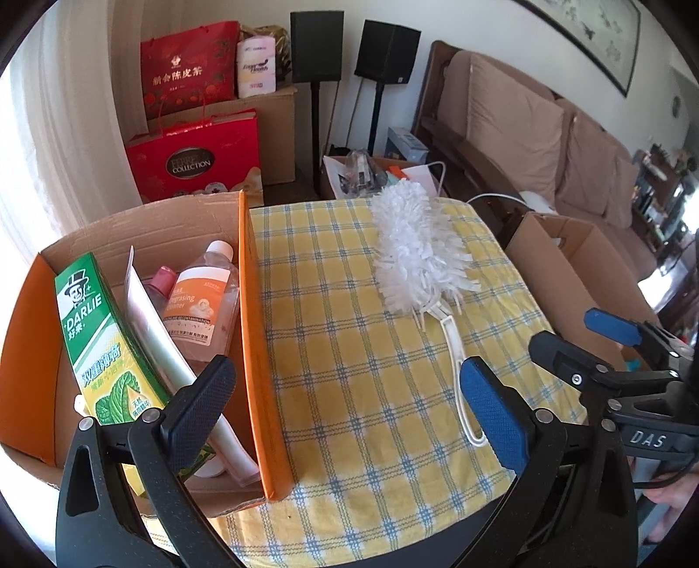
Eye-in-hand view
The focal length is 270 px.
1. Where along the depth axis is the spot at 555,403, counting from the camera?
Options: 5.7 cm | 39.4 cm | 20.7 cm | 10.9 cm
20.7 cm
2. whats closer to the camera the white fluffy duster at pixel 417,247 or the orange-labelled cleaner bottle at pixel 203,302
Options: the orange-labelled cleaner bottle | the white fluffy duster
the orange-labelled cleaner bottle
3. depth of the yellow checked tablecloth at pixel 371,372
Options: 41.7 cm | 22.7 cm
22.7 cm
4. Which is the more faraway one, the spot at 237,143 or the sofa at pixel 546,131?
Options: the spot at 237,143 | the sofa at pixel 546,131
the sofa at pixel 546,131
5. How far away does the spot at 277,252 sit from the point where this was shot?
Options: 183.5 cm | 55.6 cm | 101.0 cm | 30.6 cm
30.6 cm
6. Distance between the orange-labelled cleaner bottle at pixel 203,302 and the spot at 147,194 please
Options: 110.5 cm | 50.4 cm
50.4 cm
